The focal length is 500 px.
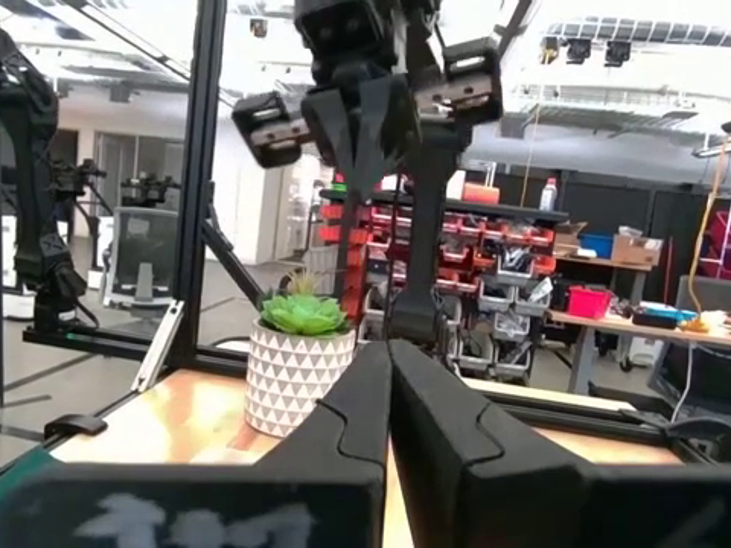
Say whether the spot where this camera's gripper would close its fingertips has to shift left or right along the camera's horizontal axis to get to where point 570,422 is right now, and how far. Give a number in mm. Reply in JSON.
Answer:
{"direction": "right", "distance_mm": 284}

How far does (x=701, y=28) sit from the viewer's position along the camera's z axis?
360.7 cm

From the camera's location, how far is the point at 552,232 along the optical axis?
2316mm

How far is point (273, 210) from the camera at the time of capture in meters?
4.50

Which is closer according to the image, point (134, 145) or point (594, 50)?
point (594, 50)

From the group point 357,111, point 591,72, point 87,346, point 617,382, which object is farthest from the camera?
point 591,72

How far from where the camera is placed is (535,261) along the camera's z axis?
2301 millimetres

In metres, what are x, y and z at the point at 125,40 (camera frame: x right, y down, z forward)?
(-2.150, -2.093, 4.291)

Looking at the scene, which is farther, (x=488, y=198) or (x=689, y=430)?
(x=488, y=198)

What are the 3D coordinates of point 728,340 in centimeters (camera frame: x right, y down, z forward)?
(159.3, 29.2, 224.2)

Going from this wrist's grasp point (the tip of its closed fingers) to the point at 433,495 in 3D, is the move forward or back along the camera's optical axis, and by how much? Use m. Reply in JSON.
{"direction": "back", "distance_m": 0.038}

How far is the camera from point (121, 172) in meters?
4.51

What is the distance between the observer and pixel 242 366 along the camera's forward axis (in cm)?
75.7

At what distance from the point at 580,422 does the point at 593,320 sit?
1.77 m

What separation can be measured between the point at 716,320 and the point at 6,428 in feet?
10.90

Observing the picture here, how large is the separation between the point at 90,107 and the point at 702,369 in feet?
16.98

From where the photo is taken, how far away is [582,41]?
12.894 feet

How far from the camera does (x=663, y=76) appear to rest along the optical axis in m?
4.28

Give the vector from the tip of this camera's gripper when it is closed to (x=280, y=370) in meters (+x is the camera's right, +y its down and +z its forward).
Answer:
(-0.103, 0.093, 0.457)

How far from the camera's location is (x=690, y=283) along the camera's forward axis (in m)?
2.64

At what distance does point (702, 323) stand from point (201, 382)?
2.49m

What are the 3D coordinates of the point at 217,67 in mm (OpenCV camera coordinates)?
(-221, -306, 720)

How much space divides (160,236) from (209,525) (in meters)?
3.56

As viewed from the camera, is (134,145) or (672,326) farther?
(134,145)

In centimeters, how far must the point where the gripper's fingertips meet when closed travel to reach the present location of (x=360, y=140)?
22.5

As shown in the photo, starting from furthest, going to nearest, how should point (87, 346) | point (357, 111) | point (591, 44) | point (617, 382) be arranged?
point (591, 44), point (617, 382), point (87, 346), point (357, 111)
